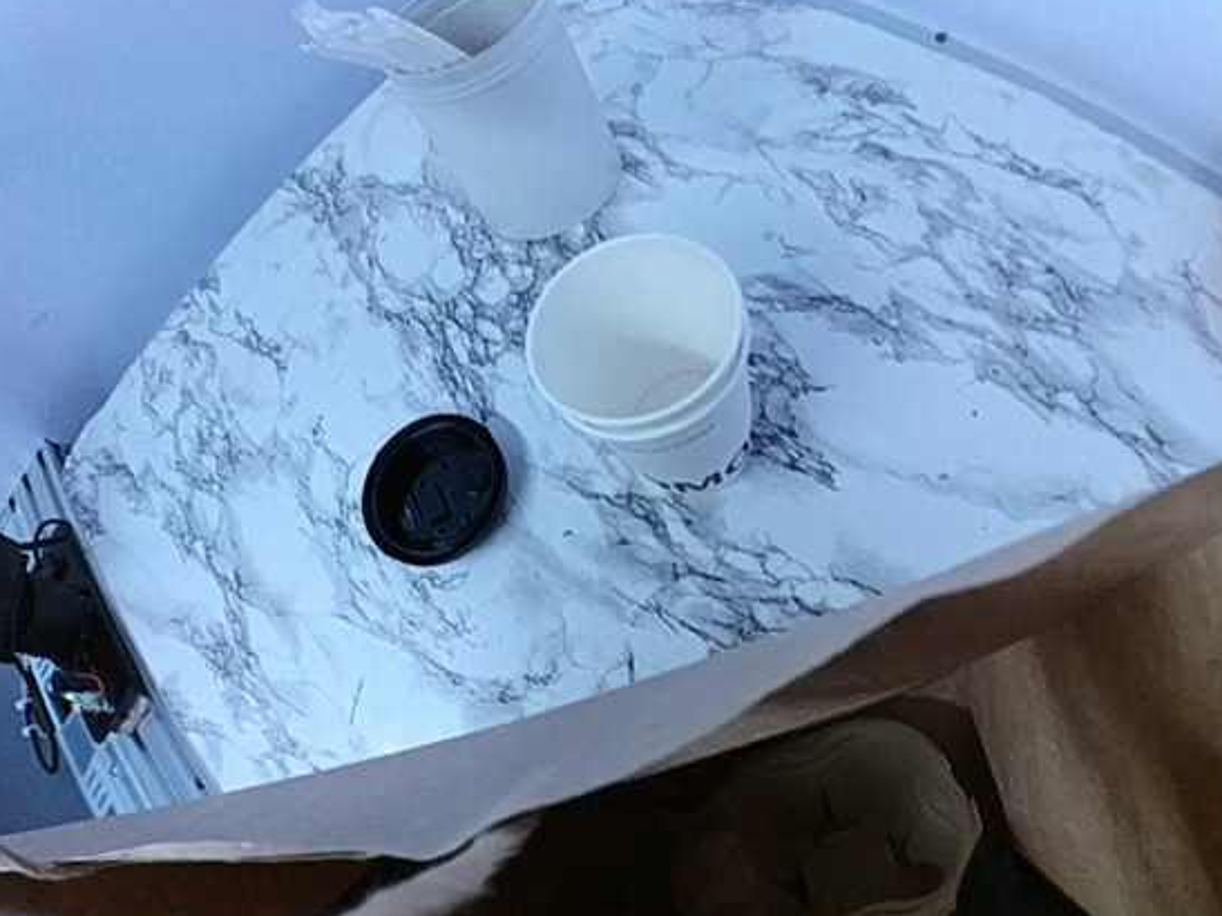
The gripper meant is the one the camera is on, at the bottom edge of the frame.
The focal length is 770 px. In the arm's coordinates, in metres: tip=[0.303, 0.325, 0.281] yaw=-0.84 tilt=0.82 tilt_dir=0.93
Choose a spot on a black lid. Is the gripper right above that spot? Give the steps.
Black lid: pixel (434, 488)
Spot straight below the gripper: (812, 802)
Gap right in the picture ~ -0.206 m
Gap up in the picture ~ 0.174 m
Picture right, in the arm's axes = (cos(yaw), sin(yaw)) = (cos(-0.84), sin(-0.84)) = (0.667, -0.745)
Picture up, in the arm's axes = (-sin(yaw), cos(yaw)) = (0.745, 0.667)
Move = gap right * picture right + gap up * picture up = -0.206 * (0.667, -0.745) + 0.174 * (0.745, 0.667) = (-0.008, 0.270) m
Goal = tip + move = (0.303, 0.325) + (-0.008, 0.270) = (0.295, 0.595) m
Length of the move = sqrt((-0.008)**2 + 0.270**2) = 0.270 m
Lined up (within 0.02 m)? 0.270 >= 0.02, so no
